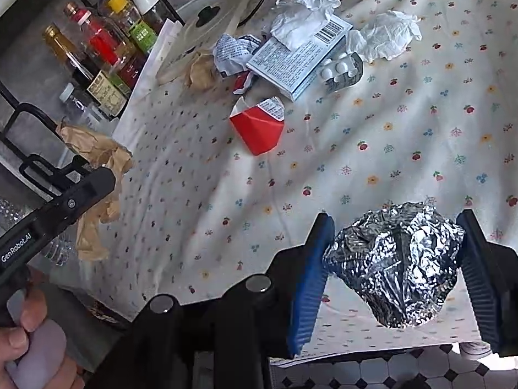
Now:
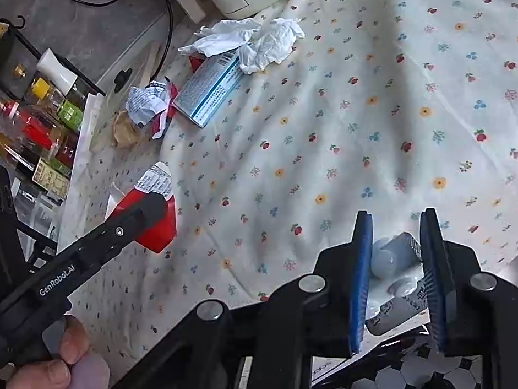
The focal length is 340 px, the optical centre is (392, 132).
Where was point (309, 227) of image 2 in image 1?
hidden
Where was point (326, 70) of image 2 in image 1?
[442, 86]
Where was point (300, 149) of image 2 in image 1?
[401, 163]
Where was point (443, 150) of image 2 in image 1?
out of view
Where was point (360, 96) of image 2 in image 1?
[474, 130]
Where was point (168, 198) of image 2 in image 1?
moved
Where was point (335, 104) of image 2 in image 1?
[446, 129]
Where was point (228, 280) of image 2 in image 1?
hidden
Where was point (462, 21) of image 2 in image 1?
out of view
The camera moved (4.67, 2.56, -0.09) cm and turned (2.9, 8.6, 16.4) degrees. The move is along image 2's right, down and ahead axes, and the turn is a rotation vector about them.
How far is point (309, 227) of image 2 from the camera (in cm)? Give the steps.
In image 1: hidden, so can't triangulate
Depth: about 20.6 cm
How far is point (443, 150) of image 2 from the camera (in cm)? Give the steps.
In image 1: out of view, so can't triangulate
Depth: about 20.1 cm
